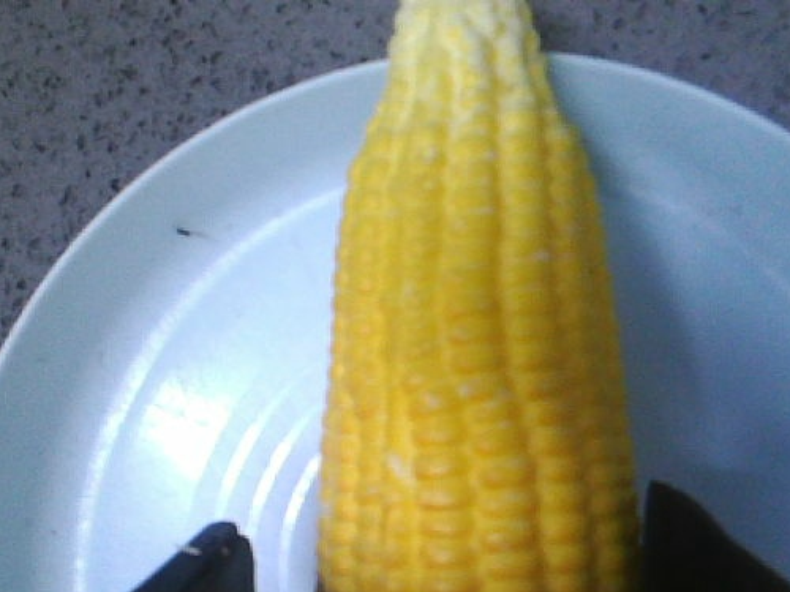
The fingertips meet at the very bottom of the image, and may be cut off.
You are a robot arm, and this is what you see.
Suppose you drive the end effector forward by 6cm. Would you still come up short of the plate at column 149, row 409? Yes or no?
No.
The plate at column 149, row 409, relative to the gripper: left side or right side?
Left.
